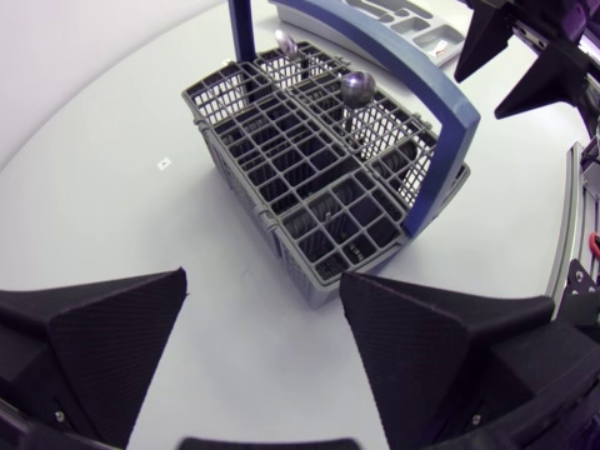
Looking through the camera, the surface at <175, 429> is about 21.0 cm away.
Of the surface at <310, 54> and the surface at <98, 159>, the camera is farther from the surface at <98, 159>.
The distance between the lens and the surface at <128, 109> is 39.0 cm.
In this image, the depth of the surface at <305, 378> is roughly 23.8 cm.
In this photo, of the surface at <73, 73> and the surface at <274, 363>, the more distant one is the surface at <73, 73>.
